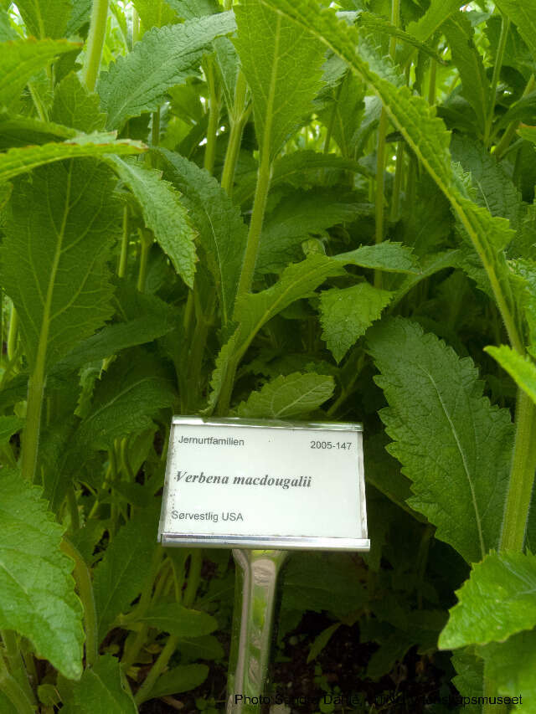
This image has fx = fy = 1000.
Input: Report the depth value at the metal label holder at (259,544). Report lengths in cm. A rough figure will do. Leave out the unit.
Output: 43
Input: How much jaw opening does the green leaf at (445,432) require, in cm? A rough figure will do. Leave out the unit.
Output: 6
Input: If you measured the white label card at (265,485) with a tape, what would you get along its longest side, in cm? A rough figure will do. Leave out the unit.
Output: 9
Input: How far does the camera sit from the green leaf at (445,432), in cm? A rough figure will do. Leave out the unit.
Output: 46
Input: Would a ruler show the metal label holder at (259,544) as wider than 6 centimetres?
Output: yes
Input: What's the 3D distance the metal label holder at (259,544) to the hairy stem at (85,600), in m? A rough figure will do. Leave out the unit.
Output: 0.12
